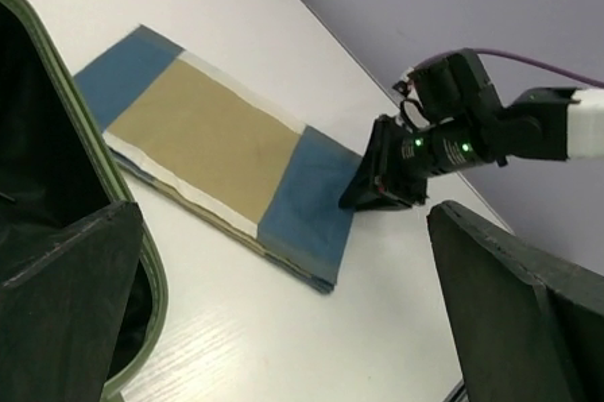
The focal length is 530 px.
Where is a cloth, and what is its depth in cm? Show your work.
Location: (205, 134)
Opposite edges: (85, 68), (349, 229)
Size in the image = √((349 − 85)² + (229 − 68)²) = 309 px
Physical size ≈ 37.2 cm
Depth = focal length × physical size / size in the image = 530 × 37.2 / 309 = 63.8 cm
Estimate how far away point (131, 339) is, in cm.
34.7
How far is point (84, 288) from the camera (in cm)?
10.9
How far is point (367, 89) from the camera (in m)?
0.918
